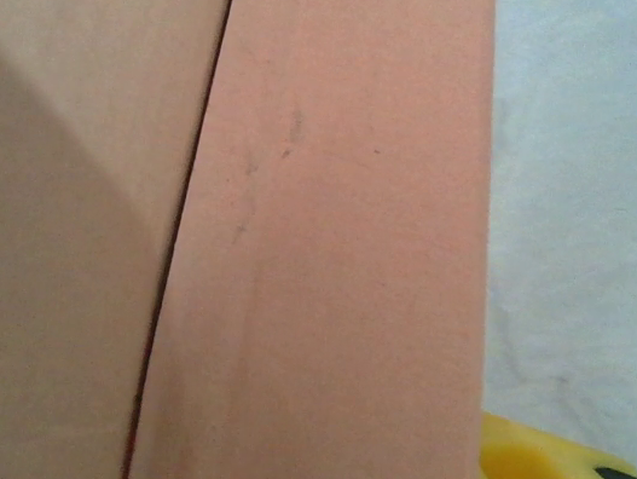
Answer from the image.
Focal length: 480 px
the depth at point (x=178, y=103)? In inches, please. 2.4 inches.
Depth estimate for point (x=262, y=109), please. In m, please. Approximately 0.063 metres.
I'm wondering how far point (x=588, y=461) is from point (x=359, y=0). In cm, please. 7.1 centimetres
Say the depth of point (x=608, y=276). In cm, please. That's 22.7 centimetres.
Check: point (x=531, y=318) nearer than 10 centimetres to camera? nope
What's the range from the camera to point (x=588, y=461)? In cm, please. About 6.7 centimetres from the camera.
